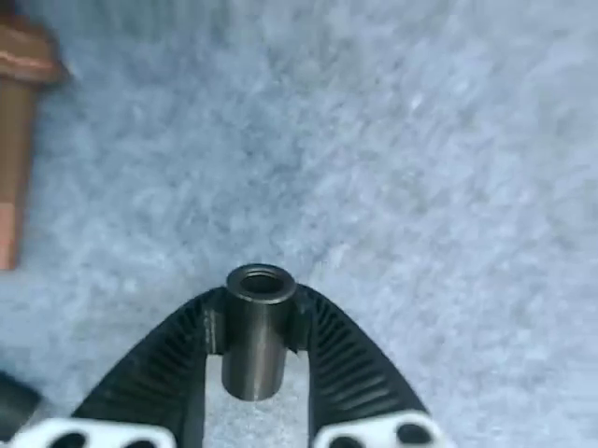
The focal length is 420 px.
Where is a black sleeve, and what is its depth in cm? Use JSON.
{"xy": [256, 329], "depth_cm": 11.2}
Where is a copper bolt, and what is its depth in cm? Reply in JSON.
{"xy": [18, 140], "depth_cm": 11.6}
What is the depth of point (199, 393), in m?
0.09
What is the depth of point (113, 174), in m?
0.13
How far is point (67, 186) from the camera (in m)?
0.13
